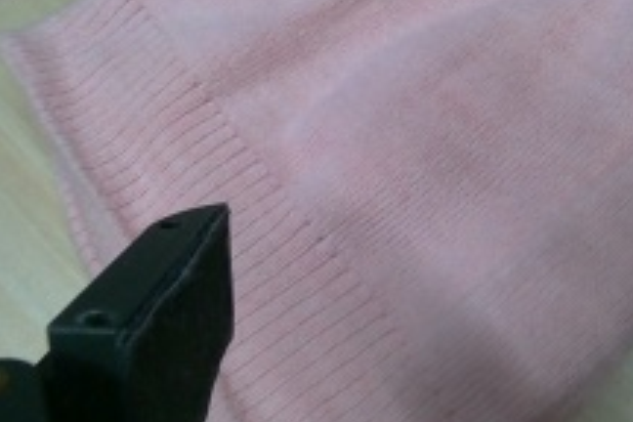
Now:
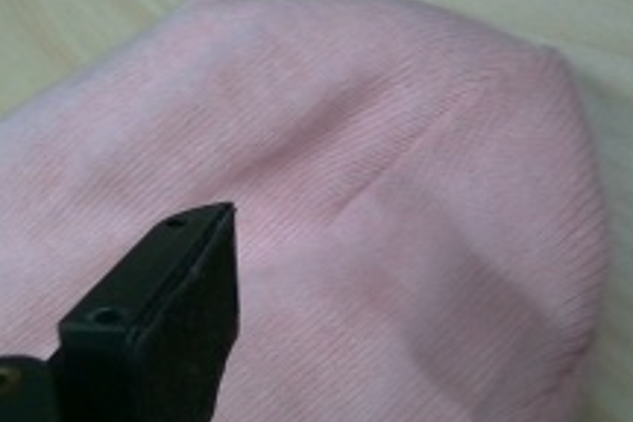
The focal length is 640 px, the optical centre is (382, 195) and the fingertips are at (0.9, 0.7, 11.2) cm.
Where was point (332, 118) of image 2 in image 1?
out of view
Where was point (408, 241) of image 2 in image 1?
out of view
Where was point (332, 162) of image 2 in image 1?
out of view
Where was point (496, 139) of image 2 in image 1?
out of view
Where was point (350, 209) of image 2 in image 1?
out of view
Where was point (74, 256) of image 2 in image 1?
[293, 7]
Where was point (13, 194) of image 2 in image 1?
out of view
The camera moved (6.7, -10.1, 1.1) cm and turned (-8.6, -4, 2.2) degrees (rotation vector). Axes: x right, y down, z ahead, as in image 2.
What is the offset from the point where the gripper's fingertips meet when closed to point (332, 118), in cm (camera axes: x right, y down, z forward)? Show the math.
In image 1: out of view, so can't triangulate
Estimated depth ~ 15.4 cm
Right of the camera = (x - centre x) * depth / focal length = (332 - 382) * 15.4 / 640 = -1.2 cm
Down from the camera = (y - centre y) * depth / focal length = (118 - 195) * 15.4 / 640 = -1.9 cm
Offset = (right, down, depth) - fingertips = (-1.2, -1.9, 15.4) - (0.9, 0.7, 11.2) = (-2.1, -2.6, 4.2) cm
Is that point where the fingertips would close? no
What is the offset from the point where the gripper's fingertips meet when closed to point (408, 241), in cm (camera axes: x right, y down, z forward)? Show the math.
In image 1: out of view, so can't triangulate
Estimated depth ~ 14.7 cm
Right of the camera = (x - centre x) * depth / focal length = (408 - 382) * 14.7 / 640 = 0.6 cm
Down from the camera = (y - centre y) * depth / focal length = (241 - 195) * 14.7 / 640 = 1.1 cm
Offset = (right, down, depth) - fingertips = (0.6, 1.1, 14.7) - (0.9, 0.7, 11.2) = (-0.3, 0.4, 3.5) cm
Is that point where the fingertips would close? no
